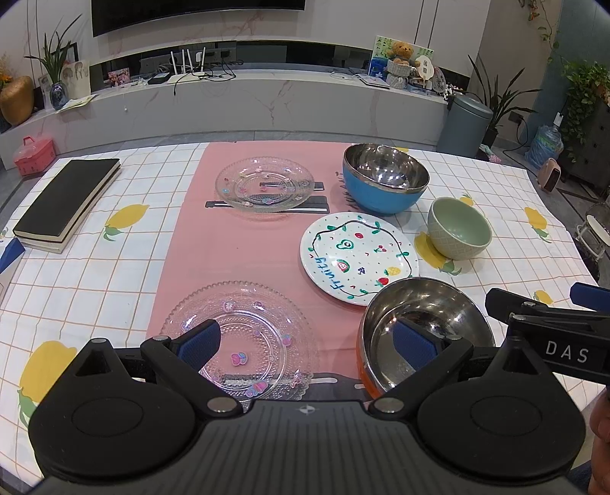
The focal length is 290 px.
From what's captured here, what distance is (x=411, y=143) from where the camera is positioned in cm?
156.9

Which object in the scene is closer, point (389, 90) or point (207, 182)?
point (207, 182)

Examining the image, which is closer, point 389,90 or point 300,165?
point 300,165

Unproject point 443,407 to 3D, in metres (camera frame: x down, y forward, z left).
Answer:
(0.036, 0.054, -0.032)

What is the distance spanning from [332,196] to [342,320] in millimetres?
212

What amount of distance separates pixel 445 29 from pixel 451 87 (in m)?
0.41

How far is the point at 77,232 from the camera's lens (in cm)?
33.4

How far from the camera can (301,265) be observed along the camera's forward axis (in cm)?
33.7

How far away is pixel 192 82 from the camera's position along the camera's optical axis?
1.18 meters

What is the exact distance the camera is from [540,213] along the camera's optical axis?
51.2 cm

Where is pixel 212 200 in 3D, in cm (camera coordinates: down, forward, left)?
(-8.1, 40.3, 14.0)

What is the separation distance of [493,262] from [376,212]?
0.20 metres

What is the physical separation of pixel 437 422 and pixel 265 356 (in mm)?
226

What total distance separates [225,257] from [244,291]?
0.194ft

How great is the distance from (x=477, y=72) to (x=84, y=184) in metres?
2.12

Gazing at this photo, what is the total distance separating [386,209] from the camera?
38.3cm

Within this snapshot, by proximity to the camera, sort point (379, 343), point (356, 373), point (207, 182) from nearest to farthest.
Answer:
point (379, 343)
point (356, 373)
point (207, 182)

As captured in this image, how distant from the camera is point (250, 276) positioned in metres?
0.32

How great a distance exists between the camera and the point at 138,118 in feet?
4.11

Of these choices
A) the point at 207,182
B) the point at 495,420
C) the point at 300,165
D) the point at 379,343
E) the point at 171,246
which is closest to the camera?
the point at 495,420

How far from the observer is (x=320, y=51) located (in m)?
1.40

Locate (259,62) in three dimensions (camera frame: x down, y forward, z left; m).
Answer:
(-1.153, 1.414, 0.283)
